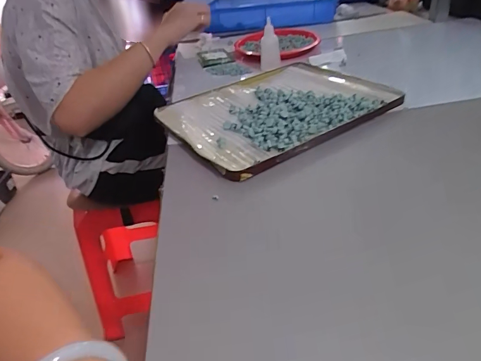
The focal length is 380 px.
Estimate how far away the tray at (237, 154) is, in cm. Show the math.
Edge pixels: (200, 156), (401, 90)
Physical size: about 31.2 cm
Size in the image = sqrt((401 - 200)^2 + (156 - 90)^2) = 212 px
Depth = focal length * physical size / size in the image = 380 * 31.2 / 212 = 55.9 cm
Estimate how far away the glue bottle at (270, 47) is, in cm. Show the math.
Edge pixels: (269, 16), (269, 70)
Physical size: about 9.7 cm
Size in the image = 70 - 16 = 54 px
Depth = focal length * physical size / size in the image = 380 * 9.7 / 54 = 68.3 cm
